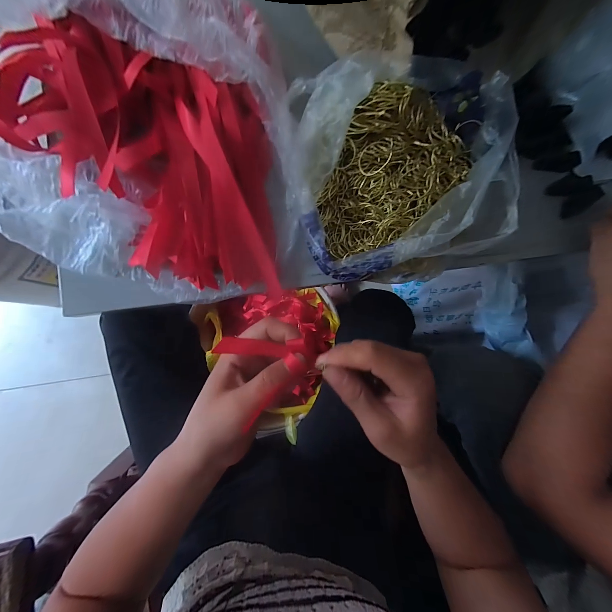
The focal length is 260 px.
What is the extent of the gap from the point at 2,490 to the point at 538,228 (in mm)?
1439

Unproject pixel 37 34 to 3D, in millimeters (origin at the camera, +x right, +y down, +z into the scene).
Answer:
(-268, -271, 258)

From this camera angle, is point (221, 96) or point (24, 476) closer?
point (221, 96)

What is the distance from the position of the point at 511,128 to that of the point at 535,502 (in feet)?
1.374

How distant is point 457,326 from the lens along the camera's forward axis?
23.33 inches

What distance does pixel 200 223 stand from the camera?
0.818ft

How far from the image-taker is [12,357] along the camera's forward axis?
72.4 centimetres

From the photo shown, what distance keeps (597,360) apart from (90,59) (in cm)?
59.6

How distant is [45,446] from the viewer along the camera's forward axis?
0.774 meters

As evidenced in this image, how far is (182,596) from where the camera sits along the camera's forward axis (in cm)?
28.8

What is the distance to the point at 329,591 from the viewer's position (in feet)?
0.764

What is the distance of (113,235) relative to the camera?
0.837 feet

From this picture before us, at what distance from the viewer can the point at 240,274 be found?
25.9 cm

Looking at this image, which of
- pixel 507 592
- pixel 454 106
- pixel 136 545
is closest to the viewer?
pixel 136 545

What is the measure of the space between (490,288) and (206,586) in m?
0.603

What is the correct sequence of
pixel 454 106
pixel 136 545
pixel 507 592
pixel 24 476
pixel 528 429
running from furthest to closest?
1. pixel 24 476
2. pixel 528 429
3. pixel 454 106
4. pixel 507 592
5. pixel 136 545

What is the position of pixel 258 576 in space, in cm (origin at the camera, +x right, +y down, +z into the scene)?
(-5.0, 28.5, 27.2)

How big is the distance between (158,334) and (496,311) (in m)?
0.597

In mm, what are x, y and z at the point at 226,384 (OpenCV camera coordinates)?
(-58, 58, 190)

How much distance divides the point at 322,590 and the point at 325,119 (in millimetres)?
426

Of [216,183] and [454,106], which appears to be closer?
[216,183]

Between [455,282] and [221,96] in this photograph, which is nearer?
[221,96]

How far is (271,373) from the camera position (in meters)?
0.183
